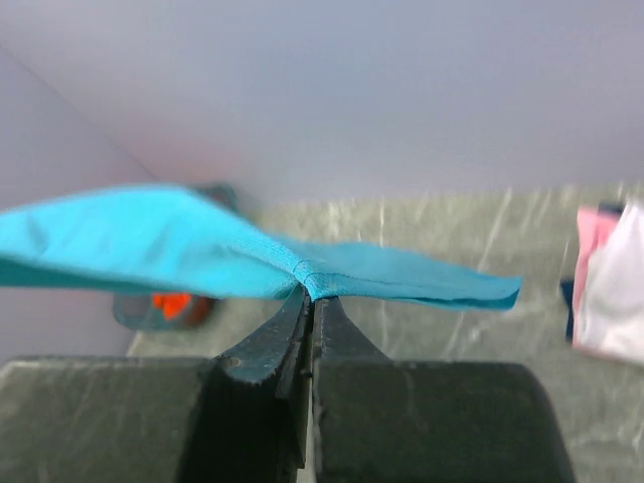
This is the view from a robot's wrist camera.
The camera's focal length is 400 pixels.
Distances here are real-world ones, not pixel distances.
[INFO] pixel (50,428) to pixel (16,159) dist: 37.1 inches.
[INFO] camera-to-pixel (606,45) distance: 18.0 inches.
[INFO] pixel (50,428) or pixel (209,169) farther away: Pixel (209,169).
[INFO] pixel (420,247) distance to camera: 28.4 inches.
